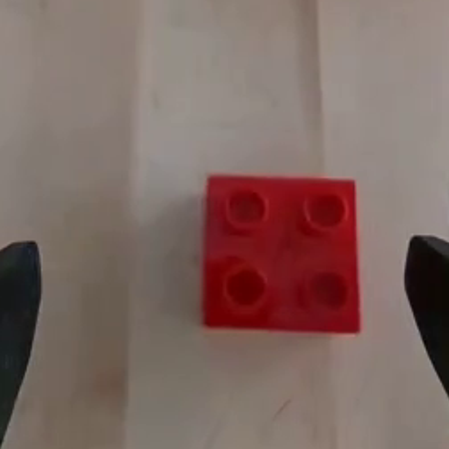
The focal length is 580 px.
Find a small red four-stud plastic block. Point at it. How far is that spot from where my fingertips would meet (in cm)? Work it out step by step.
Where the fingertips would meet: pixel (238, 273), depth ≈ 10.9 cm
Small red four-stud plastic block: pixel (282, 271), depth ≈ 11.8 cm
Ahead = object depth - fingertip depth = 11.8 - 10.9 = 0.9 cm
Right of the fingertips ≈ 1.0 cm
Down from the fingertips ≈ 0.1 cm
Straight-line distance = √(ahead² + right² + down²) = √(0.9² + 1.0² + 0.1²) = 1.3 cm
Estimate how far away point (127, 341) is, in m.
0.134
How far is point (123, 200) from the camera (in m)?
0.142
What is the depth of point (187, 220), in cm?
14.1
